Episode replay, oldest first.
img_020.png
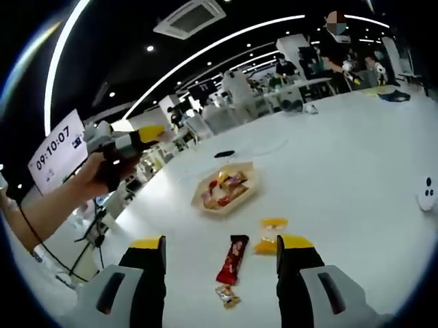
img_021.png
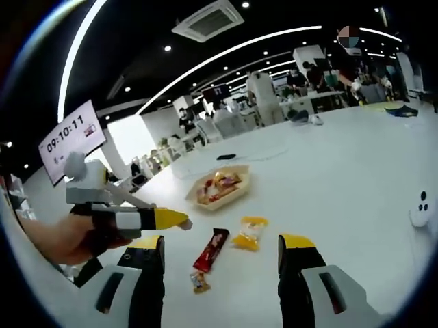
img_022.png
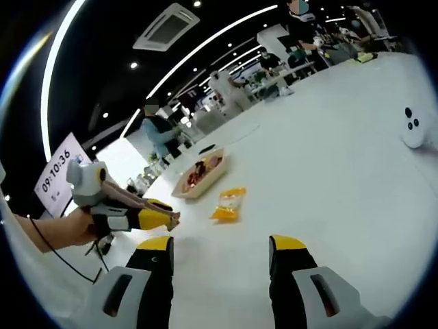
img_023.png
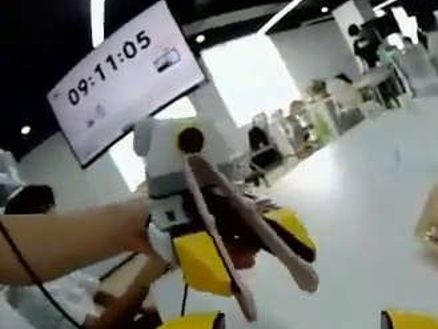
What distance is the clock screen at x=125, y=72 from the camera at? 91.9 cm
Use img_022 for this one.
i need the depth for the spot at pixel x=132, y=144 477.1 cm
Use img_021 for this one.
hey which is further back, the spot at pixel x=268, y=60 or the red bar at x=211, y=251 the spot at pixel x=268, y=60
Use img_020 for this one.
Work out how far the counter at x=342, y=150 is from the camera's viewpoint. 29.3 cm
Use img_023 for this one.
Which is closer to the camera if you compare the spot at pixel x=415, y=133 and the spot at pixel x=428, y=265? the spot at pixel x=428, y=265
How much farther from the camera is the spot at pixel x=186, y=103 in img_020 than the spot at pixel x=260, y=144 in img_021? 322.2 cm
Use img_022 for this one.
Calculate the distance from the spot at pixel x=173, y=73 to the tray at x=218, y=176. 516.8 cm
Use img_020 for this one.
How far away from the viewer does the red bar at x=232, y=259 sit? 20.6 cm
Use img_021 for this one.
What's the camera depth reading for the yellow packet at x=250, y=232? 22.8 cm
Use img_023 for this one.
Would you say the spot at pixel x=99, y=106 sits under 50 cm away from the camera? no
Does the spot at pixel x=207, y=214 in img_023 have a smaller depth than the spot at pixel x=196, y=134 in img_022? yes
